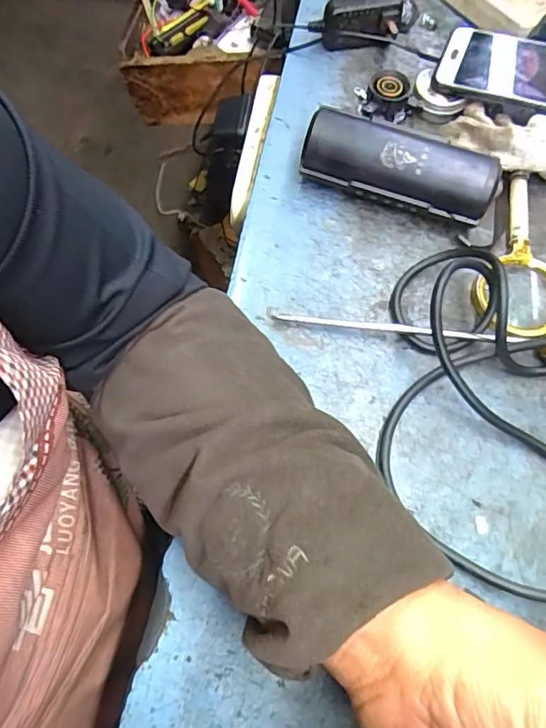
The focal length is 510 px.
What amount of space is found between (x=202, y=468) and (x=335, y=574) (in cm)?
8.0

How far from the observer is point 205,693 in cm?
29.1

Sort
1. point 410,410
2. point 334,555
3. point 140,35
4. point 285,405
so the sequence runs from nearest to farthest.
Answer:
point 334,555
point 285,405
point 410,410
point 140,35

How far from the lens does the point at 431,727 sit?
7.69 inches

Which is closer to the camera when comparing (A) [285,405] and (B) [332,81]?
(A) [285,405]

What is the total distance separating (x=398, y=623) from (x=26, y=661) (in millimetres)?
239

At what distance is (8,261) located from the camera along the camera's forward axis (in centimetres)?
22.5

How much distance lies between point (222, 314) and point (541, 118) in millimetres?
344

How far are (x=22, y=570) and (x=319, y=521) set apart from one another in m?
0.180

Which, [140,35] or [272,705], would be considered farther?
[140,35]

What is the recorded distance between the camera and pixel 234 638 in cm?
30.4

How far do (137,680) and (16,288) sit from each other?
22.5cm

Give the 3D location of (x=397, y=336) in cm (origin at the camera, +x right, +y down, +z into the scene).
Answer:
(9.4, -2.1, 38.6)

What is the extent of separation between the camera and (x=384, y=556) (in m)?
0.213

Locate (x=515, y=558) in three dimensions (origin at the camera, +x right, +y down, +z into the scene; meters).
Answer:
(0.157, 0.126, 0.331)

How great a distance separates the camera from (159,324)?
287 millimetres

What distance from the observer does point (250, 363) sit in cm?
28.6

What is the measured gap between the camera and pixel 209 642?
11.86 inches

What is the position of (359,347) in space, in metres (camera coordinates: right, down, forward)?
(0.065, -0.012, 0.382)

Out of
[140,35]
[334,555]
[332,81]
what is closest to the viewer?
[334,555]

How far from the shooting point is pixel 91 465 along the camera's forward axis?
0.388m

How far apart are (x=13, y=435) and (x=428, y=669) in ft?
0.662

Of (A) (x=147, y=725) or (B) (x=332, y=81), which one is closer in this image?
(A) (x=147, y=725)
